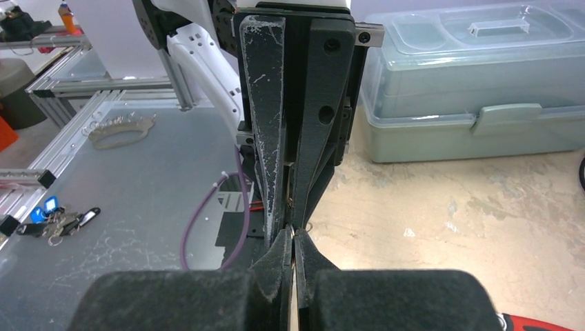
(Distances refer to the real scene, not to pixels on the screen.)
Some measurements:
How far from the spot at (256, 117) is the spot at (210, 205)? Reply in plain English. Somewhere around 418 millimeters.
How far away from the viewer does the spot at (264, 181) sit? Reply in plain English. Maybe 160 millimeters.
How far is the spot at (334, 200) from where the picture was taken? Reply in plain English. Around 533 millimeters.
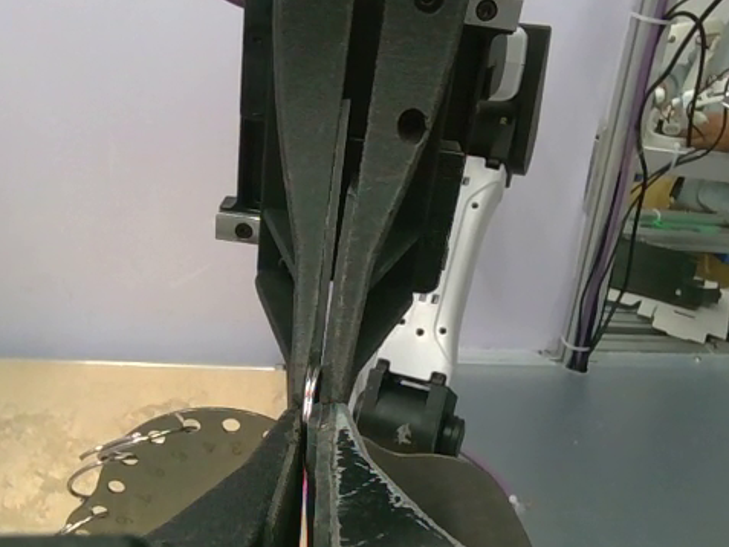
How far from the spot at (309, 483) is the spot at (196, 529)? Reply in plain English. Somewhere around 36 millimeters.
How far away from the viewer does the spot at (109, 203) sit? Reply in plain English. Maybe 773 millimeters.
How far is the spot at (633, 233) from where the picture was taken? Reply in plain English. Around 803 millimeters.
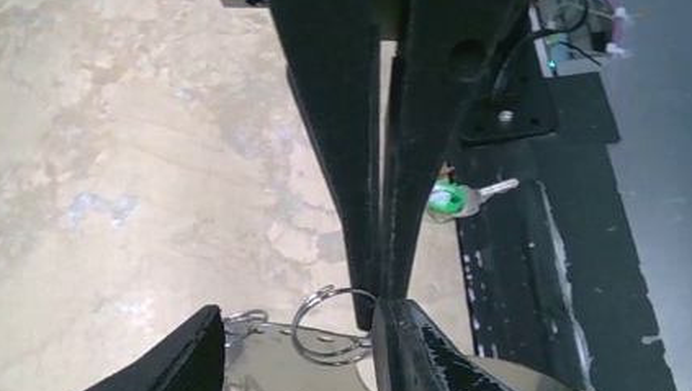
How far from the spot at (494, 339) is the spot at (493, 278)? Reply in plain English. Somewhere around 42 millimeters.
How far away from the viewer does the spot at (494, 339) sit? Reply in plain English. Maybe 447 millimeters.
How far is the spot at (609, 372) from where the picture was taken? Reply in plain English. Around 423 millimeters.
